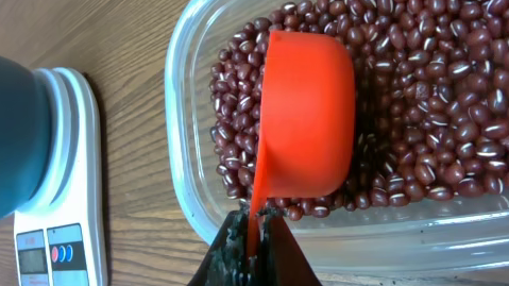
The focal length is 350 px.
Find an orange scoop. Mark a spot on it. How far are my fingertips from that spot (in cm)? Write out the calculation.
Where the fingertips would meet: at (263, 230), depth ~ 9.5 cm
Orange scoop: at (307, 80), depth ~ 10.7 cm
Ahead = object depth - fingertip depth = 10.7 - 9.5 = 1.2 cm
Right of the fingertips ~ 1.4 cm
Down from the fingertips ~ -4.2 cm
Distance = sqrt(ahead**2 + right**2 + down**2) = sqrt(1.2**2 + 1.4**2 + (-4.2)**2) = 4.6 cm
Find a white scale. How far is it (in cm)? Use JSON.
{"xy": [60, 245], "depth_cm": 31.0}
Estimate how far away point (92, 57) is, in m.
0.36
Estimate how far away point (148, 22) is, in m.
0.31
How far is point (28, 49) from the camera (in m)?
0.48
